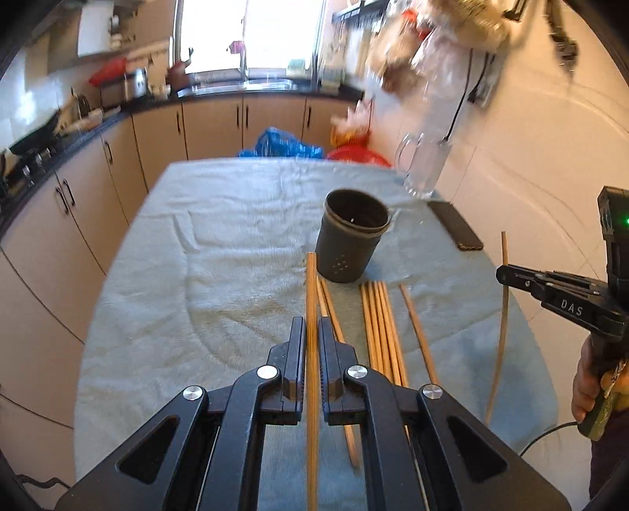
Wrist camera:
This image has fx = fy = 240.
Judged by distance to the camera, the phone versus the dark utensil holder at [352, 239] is farther.
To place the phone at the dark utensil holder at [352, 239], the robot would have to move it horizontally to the left in the image.
